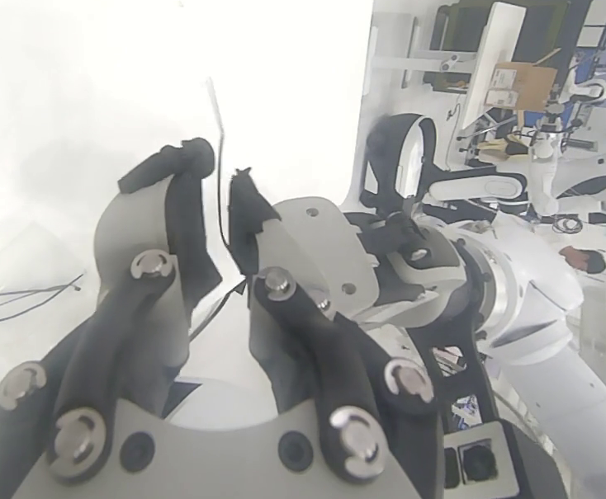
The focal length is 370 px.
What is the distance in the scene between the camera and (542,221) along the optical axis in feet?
7.87

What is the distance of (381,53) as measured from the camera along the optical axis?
226.6cm

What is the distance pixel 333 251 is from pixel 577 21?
3.16 m

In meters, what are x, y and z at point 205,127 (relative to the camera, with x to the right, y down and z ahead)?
(-0.121, -0.150, 0.415)

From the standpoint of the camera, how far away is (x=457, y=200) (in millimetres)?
2757

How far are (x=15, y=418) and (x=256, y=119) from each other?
0.48 m

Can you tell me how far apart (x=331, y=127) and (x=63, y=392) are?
68.0 centimetres

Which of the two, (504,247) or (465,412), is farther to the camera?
(504,247)

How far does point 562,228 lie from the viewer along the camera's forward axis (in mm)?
2365

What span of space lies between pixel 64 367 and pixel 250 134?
18.21 inches

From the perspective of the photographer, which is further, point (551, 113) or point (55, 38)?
point (551, 113)

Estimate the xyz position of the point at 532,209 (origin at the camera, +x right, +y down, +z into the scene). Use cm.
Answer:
(123.7, -26.8, 239.0)

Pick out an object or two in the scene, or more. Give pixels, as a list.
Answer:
- zip tie (220, 152)

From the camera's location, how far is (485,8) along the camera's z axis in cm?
266.7

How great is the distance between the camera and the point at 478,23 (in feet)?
8.87

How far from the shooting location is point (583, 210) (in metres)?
2.21

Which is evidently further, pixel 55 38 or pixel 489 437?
pixel 55 38

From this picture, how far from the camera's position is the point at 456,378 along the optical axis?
25.0 cm
